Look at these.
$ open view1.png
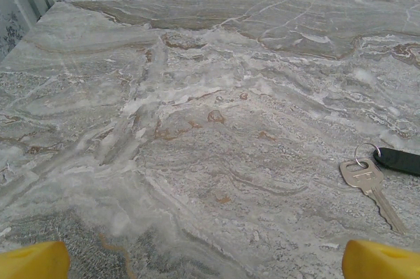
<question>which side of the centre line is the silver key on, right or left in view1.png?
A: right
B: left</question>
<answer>A</answer>
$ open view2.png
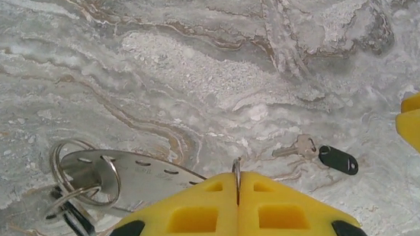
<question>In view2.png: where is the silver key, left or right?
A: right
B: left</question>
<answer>A</answer>
